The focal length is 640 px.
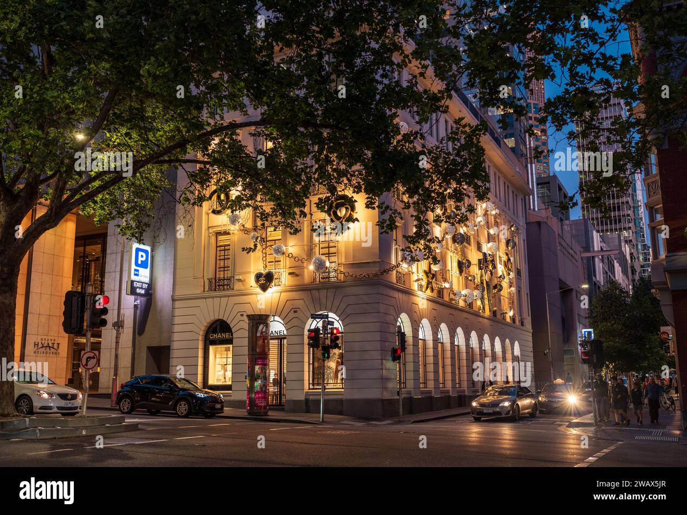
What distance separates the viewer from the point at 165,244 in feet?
116

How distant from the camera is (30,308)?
3495 centimetres

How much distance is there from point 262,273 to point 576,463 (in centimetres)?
2150

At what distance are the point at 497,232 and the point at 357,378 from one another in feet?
84.7

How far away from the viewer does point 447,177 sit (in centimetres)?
1650

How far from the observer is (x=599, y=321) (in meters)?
57.2

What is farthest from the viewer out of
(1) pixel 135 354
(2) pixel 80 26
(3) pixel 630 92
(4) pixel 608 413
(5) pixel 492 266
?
(5) pixel 492 266

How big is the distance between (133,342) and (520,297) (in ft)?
117

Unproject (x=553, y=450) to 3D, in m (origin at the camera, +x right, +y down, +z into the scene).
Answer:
(4.67, 4.28, 14.12)

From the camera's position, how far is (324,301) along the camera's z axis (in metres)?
30.0

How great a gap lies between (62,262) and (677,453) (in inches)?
1314

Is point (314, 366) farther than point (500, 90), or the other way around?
point (314, 366)

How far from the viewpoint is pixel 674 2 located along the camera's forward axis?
2344 cm

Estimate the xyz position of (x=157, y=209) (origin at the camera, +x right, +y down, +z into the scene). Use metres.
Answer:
(-10.53, -2.69, 35.86)

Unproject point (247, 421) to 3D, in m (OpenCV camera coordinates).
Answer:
(-3.62, 6.16, 23.85)

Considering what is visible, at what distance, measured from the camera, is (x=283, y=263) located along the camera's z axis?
31.6 m

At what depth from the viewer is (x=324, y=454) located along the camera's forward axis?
1177 centimetres

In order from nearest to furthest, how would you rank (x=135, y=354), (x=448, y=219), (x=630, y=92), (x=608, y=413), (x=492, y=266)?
(x=630, y=92), (x=448, y=219), (x=608, y=413), (x=135, y=354), (x=492, y=266)

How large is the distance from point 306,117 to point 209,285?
18159mm

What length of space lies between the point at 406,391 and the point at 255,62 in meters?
19.9

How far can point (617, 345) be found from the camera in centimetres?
5168

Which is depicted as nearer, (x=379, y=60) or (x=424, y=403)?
(x=379, y=60)

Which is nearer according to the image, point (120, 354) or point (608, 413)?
point (608, 413)
